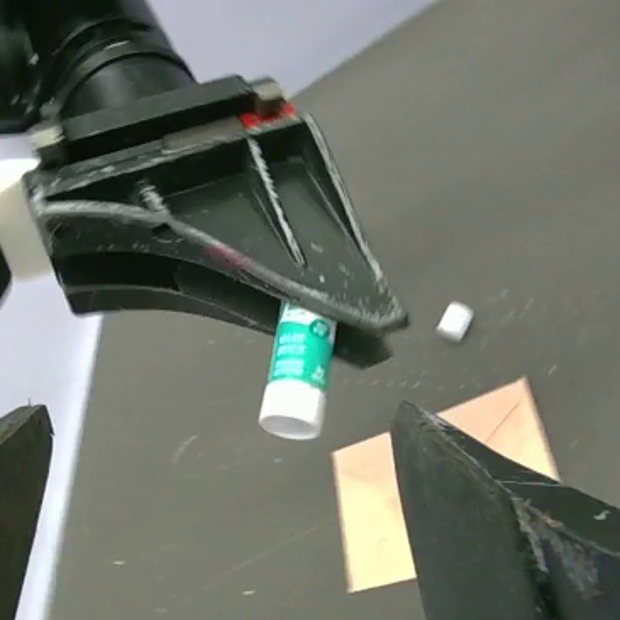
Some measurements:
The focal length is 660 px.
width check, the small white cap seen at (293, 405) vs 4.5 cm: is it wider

no

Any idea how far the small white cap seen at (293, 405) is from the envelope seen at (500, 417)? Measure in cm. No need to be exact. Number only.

31

